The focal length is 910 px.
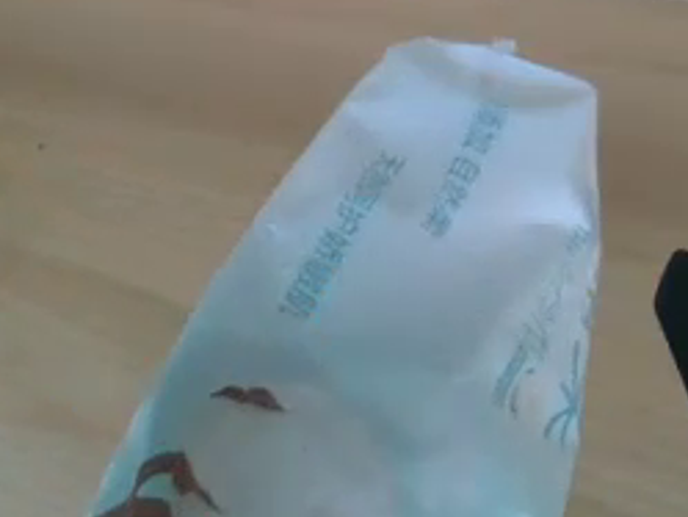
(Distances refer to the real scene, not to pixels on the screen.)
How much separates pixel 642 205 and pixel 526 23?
0.375 ft

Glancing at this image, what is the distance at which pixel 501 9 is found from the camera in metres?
0.42

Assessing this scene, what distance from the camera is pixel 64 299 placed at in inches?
12.29

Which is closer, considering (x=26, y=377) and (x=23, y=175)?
(x=26, y=377)

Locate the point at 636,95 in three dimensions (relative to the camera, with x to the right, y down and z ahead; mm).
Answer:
(114, -63, 376)

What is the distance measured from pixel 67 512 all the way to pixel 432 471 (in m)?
0.14

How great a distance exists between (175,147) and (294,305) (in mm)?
209

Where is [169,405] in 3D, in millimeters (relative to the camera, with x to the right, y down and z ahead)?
(-31, 26, 155)

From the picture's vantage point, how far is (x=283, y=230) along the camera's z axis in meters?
0.18

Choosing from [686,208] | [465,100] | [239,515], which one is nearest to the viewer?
[239,515]

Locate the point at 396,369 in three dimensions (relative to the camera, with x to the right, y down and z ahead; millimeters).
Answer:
(9, 21, 169)

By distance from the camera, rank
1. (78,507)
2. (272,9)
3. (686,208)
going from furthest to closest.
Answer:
(272,9)
(686,208)
(78,507)

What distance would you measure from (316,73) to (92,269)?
0.449 feet

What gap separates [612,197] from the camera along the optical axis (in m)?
0.34

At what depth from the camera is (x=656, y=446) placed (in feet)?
0.89

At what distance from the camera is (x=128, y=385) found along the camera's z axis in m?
0.29

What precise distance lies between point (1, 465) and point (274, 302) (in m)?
0.14

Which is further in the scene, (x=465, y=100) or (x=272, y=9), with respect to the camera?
(x=272, y=9)

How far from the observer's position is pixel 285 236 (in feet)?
0.60

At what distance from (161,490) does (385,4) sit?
1.087 feet

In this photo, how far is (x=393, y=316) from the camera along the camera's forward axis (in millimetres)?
175

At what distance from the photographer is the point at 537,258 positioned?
18.8cm

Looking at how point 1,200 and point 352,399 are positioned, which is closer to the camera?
point 352,399
